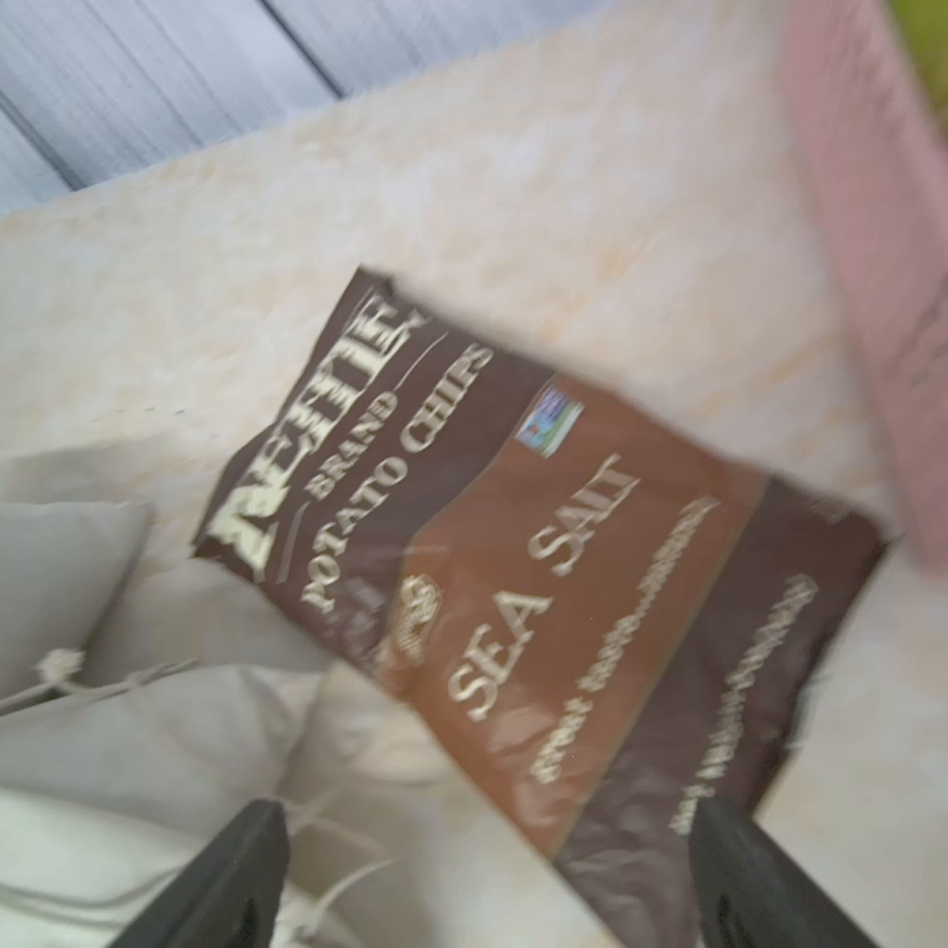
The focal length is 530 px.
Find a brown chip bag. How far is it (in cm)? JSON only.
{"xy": [576, 584], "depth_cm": 19.1}
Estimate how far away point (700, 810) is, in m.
0.090
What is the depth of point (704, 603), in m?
0.178
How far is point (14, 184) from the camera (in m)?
0.394
